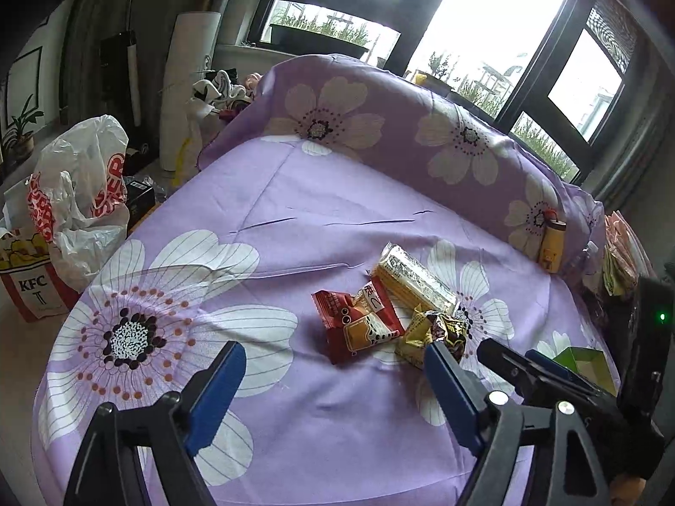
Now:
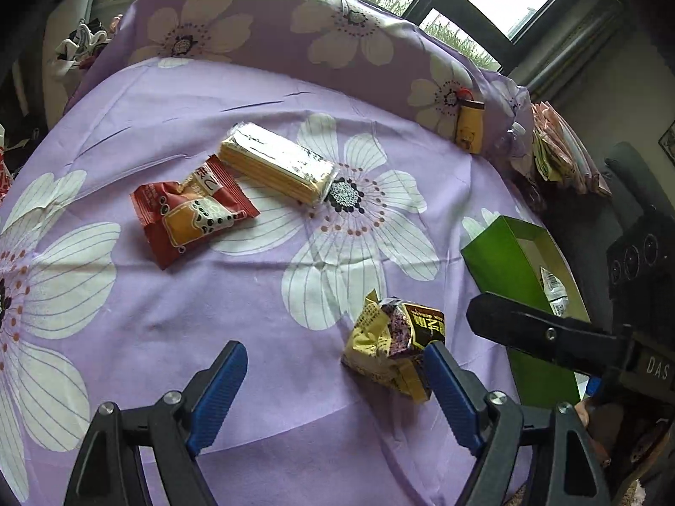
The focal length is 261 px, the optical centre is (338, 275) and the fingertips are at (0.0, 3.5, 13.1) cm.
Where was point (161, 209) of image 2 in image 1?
[343, 318]
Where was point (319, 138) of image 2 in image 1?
[443, 264]
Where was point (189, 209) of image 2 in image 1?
[364, 323]
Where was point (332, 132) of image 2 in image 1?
[452, 259]
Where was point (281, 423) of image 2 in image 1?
[400, 486]
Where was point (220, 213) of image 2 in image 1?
[383, 330]
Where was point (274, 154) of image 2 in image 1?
[418, 282]
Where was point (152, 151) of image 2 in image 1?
[321, 255]
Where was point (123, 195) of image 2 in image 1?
[300, 290]
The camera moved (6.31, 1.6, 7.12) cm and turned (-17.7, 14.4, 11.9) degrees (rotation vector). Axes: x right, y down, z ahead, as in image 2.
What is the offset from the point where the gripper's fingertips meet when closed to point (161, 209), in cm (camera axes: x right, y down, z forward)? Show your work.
In image 1: (343, 318)
Lens distortion: too large to triangulate
Estimated depth ≈ 13.4 cm
Right of the camera ≈ -11.2 cm
Down from the camera ≈ -4.2 cm
Offset = (right, down, depth) − fingertips = (-11.2, -4.2, 13.4) − (0.0, 3.5, 13.1) = (-11.2, -7.7, 0.3) cm
If I closed now, would that point be between the fingertips? no
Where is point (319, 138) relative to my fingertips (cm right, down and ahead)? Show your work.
In image 1: (443, 264)
Lens distortion: too large to triangulate
Estimated depth ≈ 27.3 cm
Right of the camera ≈ -2.2 cm
Down from the camera ≈ -16.0 cm
Offset = (right, down, depth) − fingertips = (-2.2, -16.0, 27.3) − (0.0, 3.5, 13.1) = (-2.2, -19.5, 14.2) cm
If I closed now, would that point be between the fingertips? no
